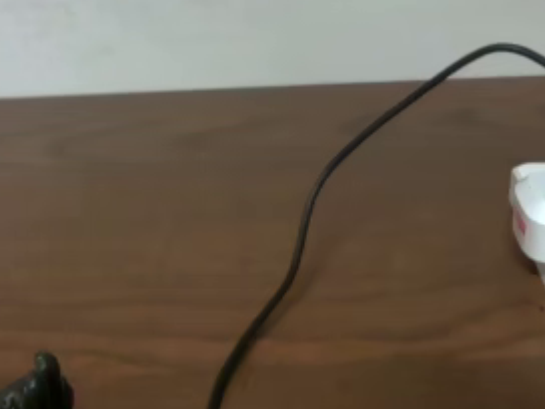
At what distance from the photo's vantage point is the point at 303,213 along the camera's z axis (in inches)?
17.27

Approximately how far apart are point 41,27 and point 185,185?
0.798ft

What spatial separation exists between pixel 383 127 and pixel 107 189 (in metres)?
0.219

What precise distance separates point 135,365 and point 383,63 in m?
0.375

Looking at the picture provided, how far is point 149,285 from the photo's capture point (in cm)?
39.5

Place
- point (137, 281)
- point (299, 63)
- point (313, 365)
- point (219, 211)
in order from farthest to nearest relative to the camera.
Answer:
point (299, 63) → point (219, 211) → point (137, 281) → point (313, 365)

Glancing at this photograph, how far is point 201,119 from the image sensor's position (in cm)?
57.7

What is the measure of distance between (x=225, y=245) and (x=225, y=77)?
25.1 cm

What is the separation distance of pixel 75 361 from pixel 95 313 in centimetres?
3.6

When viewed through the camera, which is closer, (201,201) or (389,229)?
(389,229)

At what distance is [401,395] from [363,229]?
134 millimetres

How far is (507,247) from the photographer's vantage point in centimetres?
37.9

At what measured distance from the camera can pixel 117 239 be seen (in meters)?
0.440

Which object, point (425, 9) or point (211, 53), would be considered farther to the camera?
point (211, 53)

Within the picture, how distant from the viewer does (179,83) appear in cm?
63.2

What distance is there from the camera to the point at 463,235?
1.301ft

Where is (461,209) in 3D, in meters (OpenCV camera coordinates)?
(0.126, 0.003, 0.420)

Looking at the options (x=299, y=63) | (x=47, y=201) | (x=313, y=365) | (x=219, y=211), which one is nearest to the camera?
(x=313, y=365)

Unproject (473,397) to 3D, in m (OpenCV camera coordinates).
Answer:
(0.093, 0.090, 0.293)

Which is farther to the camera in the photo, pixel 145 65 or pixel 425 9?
pixel 145 65

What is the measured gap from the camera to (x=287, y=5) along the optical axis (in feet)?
1.901

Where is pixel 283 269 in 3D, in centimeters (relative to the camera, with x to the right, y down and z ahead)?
(0.8, 3.8, 39.2)

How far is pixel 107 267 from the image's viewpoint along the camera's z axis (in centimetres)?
41.6
